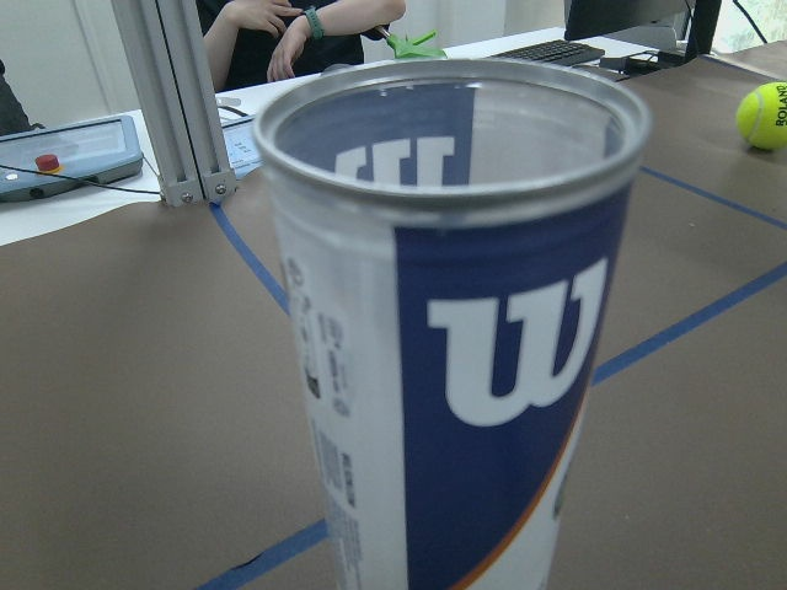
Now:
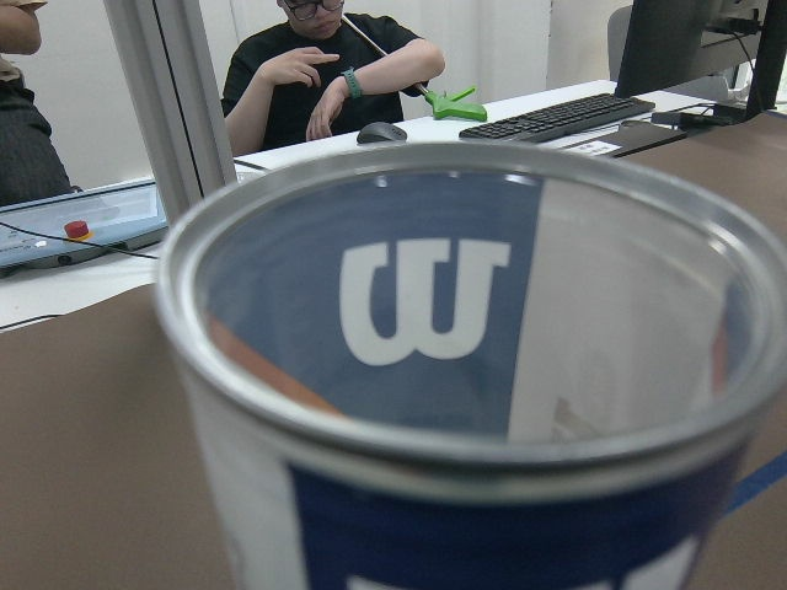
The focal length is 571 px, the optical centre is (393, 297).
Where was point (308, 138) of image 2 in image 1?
[269, 78]
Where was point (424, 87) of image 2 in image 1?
[386, 31]
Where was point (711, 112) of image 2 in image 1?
[655, 59]
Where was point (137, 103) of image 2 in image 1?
[121, 28]
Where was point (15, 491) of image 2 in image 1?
[35, 366]
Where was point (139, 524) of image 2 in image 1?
[151, 385]
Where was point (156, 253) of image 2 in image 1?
[130, 185]
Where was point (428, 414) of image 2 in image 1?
hidden
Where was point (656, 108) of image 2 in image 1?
[605, 55]
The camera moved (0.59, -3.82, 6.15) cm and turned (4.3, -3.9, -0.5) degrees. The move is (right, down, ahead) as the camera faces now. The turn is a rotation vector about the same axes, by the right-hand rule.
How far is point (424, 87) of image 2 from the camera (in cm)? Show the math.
Same point in image 1: (386, 31)
Lens distortion: small
With the camera's turn undone = (386, 31) rotated by (-4.3, 3.9, 0.5) degrees = (427, 81)
Disparity in y = 81 - 87 = -6 px, too small to triangulate
Depth by eye ~ 137.5 cm
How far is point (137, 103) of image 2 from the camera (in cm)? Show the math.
Same point in image 1: (121, 28)
Lens distortion: small
With the camera's turn undone = (121, 28) rotated by (-4.3, 3.9, 0.5) degrees = (177, 83)
Disparity in x = 177 - 137 = 40 px
Pixels from centre = 177 - 393 = -216 px
Depth = (focal length * move right - pixels from centre * move ahead) / disparity = (571 * 0.59 - (-216) * 6.15) / 40 = (336.89 - (-1328.4)) / 40 = 1665.29 / 40 = 41.6 cm
